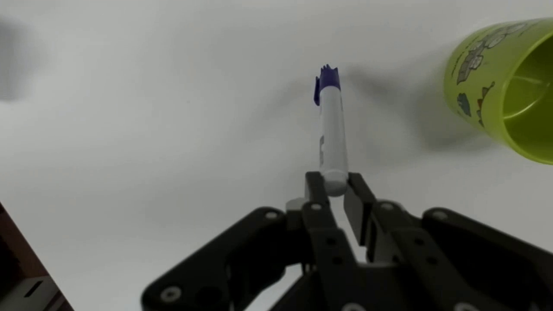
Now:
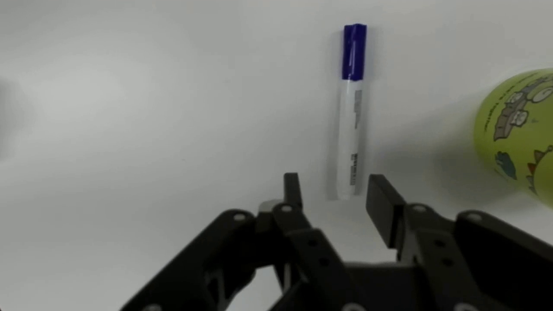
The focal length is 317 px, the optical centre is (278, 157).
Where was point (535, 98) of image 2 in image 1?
[490, 45]
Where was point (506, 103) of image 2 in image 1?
[469, 51]
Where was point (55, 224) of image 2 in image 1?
[71, 159]
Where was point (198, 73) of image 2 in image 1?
[199, 19]
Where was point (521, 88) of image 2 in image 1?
[483, 37]
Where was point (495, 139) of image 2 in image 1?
[458, 82]
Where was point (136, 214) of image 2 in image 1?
[144, 150]
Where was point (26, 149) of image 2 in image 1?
[42, 89]
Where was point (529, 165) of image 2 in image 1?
[478, 100]
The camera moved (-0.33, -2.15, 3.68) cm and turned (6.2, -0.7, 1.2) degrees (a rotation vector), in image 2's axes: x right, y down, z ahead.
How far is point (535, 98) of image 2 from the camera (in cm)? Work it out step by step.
In image 1: (490, 45)
Lens distortion: small
Corrected for the turn = (490, 45) rotated by (-6.2, 0.7, -1.2) degrees = (487, 77)
Disparity in x = 487 − 535 = -48 px
Pixels from centre = 487 − 278 = 209 px
Depth = (focal length × move right − pixels from centre × move ahead) ÷ disparity = (317 × (-0.33) − 209 × 3.68) ÷ (-48) = (-104.61 − 769.12) ÷ (-48) = -873.73 ÷ (-48) = 18.2 cm
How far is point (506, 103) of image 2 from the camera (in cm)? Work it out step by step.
In image 1: (469, 51)
Lens distortion: small
Corrected for the turn = (469, 51) rotated by (-6.2, 0.7, -1.2) degrees = (467, 83)
Disparity in x = 467 − 506 = -39 px
Pixels from centre = 467 − 278 = 189 px
Depth = (focal length × move right − pixels from centre × move ahead) ÷ disparity = (317 × (-0.33) − 189 × 3.68) ÷ (-39) = (-104.61 − 695.52) ÷ (-39) = -800.13 ÷ (-39) = 20.5 cm
